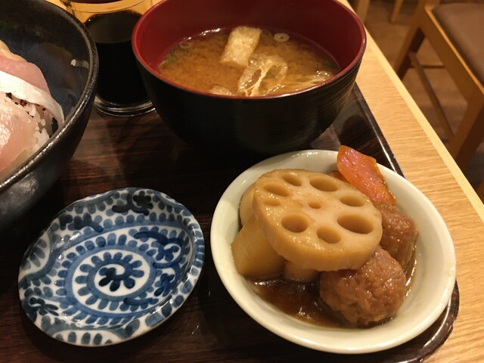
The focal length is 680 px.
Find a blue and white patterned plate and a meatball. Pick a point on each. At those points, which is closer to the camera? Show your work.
Blue and white patterned plate: at (112, 268), depth ≈ 36.0 cm
Meatball: at (365, 290), depth ≈ 30.9 cm
Comparison: 30.9 < 36.0
Closer to the camera: meatball
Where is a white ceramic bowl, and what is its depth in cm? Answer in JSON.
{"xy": [344, 339], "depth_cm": 30.7}
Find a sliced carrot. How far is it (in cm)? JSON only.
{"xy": [364, 175], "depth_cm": 36.6}
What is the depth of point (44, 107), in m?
0.364
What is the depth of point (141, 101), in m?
0.455
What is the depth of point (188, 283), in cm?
33.0
